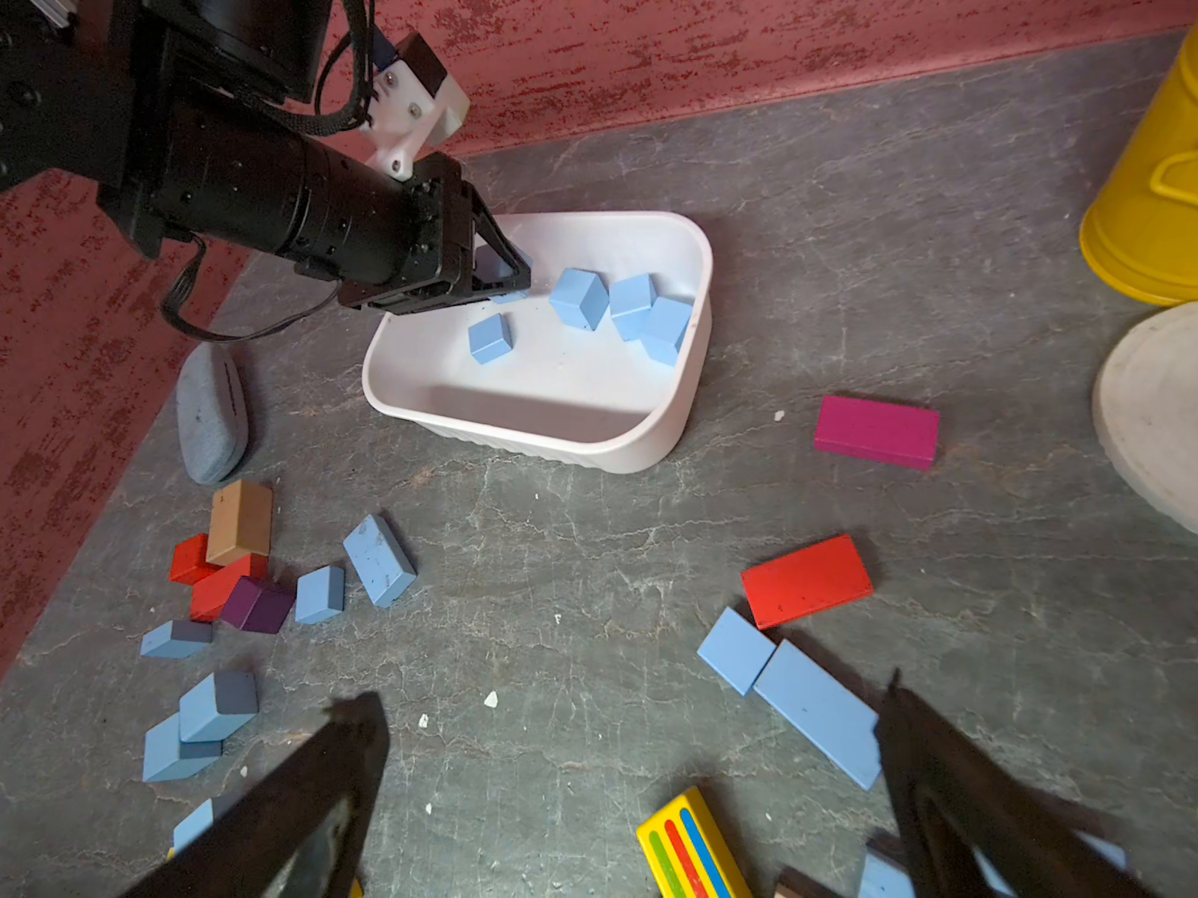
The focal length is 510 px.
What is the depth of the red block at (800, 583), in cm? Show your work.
Actual size ≈ 6.0 cm
Opposite edges: (749, 601), (862, 563)
Apparent size = sqrt((862 - 749)^2 + (601 - 563)^2) = 119 px
Distance from the camera = focal length * actual size / apparent size = 510 * 6.0 / 119 = 25.7 cm
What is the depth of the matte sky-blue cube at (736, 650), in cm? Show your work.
Actual size ≈ 2.9 cm
Opposite edges: (719, 673), (755, 626)
Apparent size = sqrt((755 - 719)^2 + (673 - 626)^2) = 59 px
Distance from the camera = focal length * actual size / apparent size = 510 * 2.9 / 59 = 25.1 cm
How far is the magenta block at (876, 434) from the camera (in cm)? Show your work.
Actual size ≈ 3.2 cm
Opposite edges: (872, 459), (882, 403)
Apparent size = sqrt((882 - 872)^2 + (459 - 403)^2) = 57 px
Distance from the camera = focal length * actual size / apparent size = 510 * 3.2 / 57 = 28.6 cm
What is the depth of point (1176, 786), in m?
0.201
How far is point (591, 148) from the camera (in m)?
0.490
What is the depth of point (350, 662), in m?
0.349
